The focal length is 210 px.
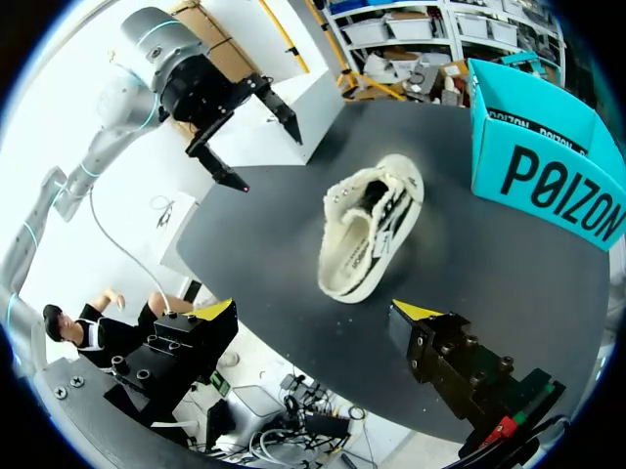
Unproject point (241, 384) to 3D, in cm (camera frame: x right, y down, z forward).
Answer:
(-47.6, 98.9, 101.3)

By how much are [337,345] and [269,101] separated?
33.5cm

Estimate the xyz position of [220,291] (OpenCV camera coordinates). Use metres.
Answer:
(-0.211, 0.133, 0.418)

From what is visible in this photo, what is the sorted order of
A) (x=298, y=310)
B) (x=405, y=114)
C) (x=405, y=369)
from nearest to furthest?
(x=405, y=369), (x=298, y=310), (x=405, y=114)

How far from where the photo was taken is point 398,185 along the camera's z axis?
0.841ft

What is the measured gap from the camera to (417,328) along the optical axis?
7.1cm

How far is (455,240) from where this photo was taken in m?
0.26

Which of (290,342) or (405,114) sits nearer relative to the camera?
(290,342)

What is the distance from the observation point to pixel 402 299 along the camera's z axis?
0.26m

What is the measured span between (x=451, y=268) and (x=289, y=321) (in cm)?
26.6

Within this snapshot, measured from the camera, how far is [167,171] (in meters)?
1.13

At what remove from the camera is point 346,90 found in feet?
6.18

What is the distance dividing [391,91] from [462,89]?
74.5cm

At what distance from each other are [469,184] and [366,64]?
2.54 metres

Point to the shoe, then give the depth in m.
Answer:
(372,230), 0.238 m

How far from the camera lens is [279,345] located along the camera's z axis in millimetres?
302

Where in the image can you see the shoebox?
[548,166]

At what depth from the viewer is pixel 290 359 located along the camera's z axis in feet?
0.93
